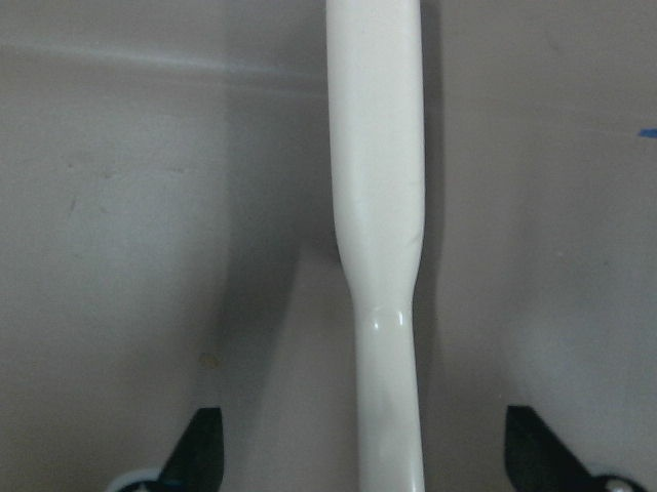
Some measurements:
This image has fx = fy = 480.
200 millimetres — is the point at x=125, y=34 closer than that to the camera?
Nope
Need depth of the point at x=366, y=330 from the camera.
191 millimetres
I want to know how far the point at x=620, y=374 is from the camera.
251 millimetres
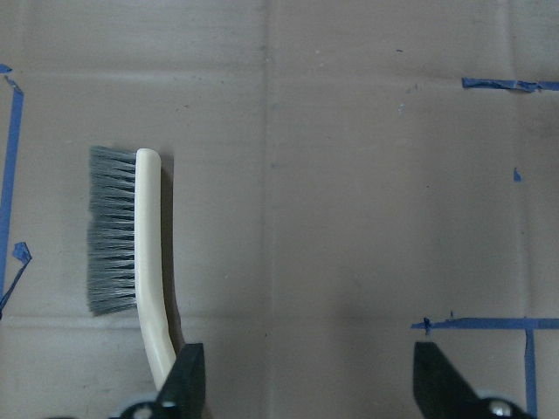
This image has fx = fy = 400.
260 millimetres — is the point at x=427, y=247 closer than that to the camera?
Nope
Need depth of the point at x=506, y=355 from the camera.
374 millimetres
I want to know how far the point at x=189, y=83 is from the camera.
397 millimetres
